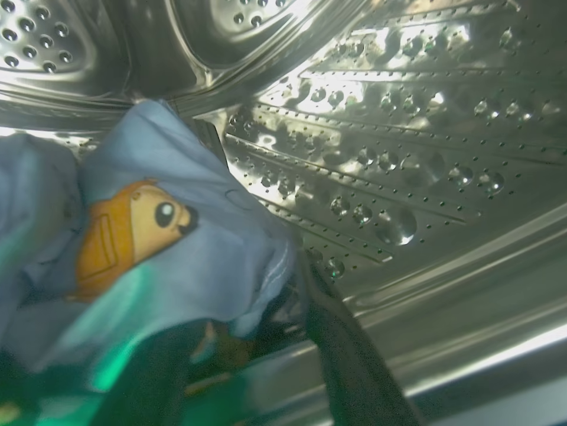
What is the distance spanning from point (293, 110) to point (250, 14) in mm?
89

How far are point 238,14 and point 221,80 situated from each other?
0.058m

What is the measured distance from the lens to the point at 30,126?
22.8 cm

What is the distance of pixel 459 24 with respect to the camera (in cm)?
20.8

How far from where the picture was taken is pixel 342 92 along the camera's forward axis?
9.81 inches

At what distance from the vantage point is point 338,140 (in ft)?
0.778

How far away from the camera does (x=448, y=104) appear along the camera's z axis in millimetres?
206

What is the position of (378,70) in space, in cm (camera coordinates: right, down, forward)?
(7.5, -11.3, 23.9)

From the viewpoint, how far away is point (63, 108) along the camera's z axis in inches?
9.73

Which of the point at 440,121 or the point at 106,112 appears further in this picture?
the point at 106,112

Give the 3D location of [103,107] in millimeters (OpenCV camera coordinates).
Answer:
(-171, -100, 264)

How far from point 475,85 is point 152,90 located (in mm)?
266

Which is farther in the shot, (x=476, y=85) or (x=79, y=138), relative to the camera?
(x=79, y=138)

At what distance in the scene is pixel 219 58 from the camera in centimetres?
27.1

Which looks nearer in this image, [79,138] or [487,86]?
[487,86]

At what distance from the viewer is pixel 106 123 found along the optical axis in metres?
0.264

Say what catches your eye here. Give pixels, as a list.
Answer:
- steel drum (415,148)

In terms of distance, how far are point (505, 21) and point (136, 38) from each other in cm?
26.3
